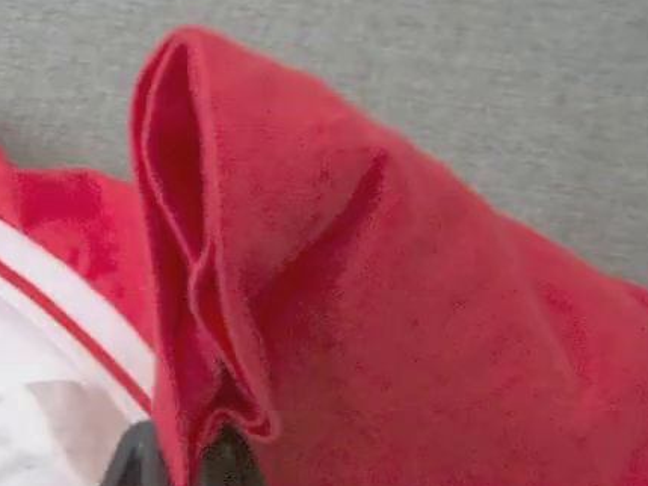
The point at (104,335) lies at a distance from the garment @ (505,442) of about 9.5 centimeters.
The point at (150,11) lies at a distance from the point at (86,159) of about 5.3 centimeters.
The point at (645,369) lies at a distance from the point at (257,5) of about 14.9 centimeters.
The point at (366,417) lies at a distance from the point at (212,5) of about 15.5 centimeters.
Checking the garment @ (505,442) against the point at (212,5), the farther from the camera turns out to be the point at (212,5).
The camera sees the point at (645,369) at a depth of 14.9 centimeters.
